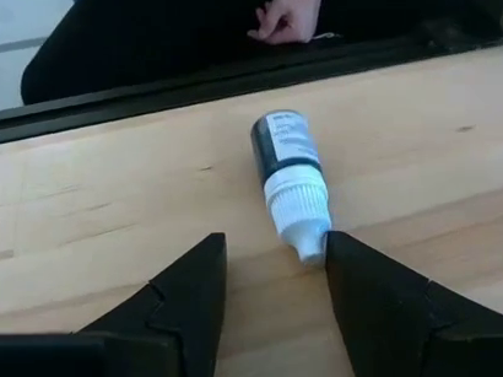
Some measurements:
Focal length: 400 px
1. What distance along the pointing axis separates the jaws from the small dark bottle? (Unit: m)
0.008 m
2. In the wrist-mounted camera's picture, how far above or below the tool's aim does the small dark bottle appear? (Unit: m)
up: 0.018 m
